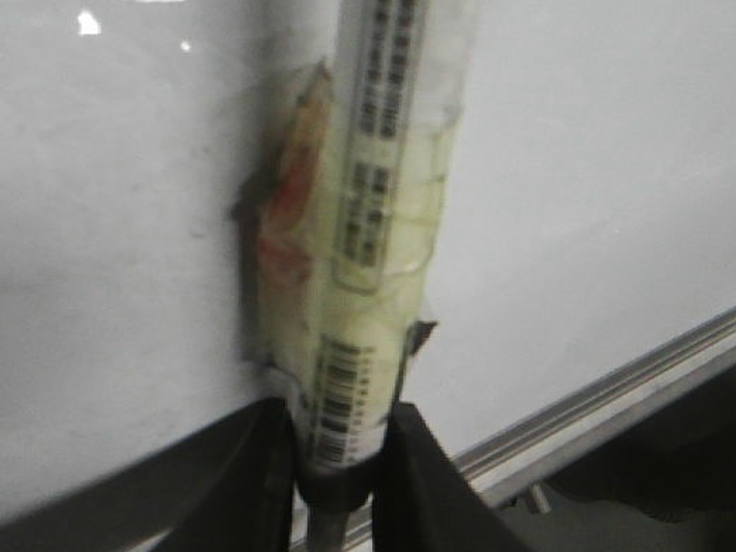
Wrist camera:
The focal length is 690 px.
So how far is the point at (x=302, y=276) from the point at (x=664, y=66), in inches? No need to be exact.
About 4 inches
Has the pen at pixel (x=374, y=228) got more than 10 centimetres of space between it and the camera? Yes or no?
No
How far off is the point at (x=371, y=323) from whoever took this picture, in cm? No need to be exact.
About 9 centimetres
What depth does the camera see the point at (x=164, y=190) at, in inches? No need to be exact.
About 4 inches
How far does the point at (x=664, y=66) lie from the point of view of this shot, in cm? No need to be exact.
About 14 centimetres
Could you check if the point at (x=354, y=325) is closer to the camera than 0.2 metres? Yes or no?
Yes
